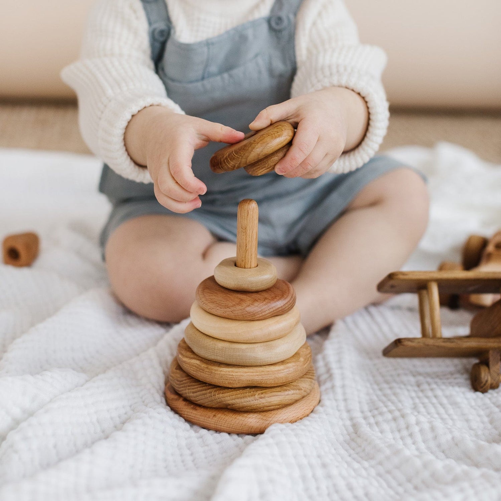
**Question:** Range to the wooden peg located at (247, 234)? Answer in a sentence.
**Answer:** The wooden peg located at (247, 234) is at a depth of 549mm.

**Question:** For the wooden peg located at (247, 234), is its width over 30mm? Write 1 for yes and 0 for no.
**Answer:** 0

